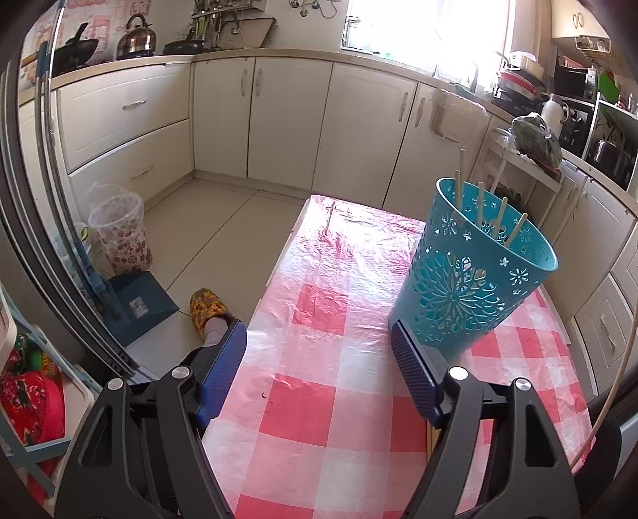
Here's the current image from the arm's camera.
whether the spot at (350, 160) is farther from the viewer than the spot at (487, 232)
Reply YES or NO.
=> YES.
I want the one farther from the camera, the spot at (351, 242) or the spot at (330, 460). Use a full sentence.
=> Depth comparison of the spot at (351, 242) and the spot at (330, 460): the farther is the spot at (351, 242).
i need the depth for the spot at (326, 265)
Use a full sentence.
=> As far as I can tell, the spot at (326, 265) is 0.314 m from the camera.
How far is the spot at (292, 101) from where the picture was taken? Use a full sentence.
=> The photo places the spot at (292, 101) at a depth of 0.962 m.
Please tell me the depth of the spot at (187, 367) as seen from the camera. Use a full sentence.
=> Measured from the camera, the spot at (187, 367) is 0.072 m away.
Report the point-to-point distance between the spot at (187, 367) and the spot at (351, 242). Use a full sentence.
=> The 3D distance between the spot at (187, 367) and the spot at (351, 242) comes to 0.310 m.
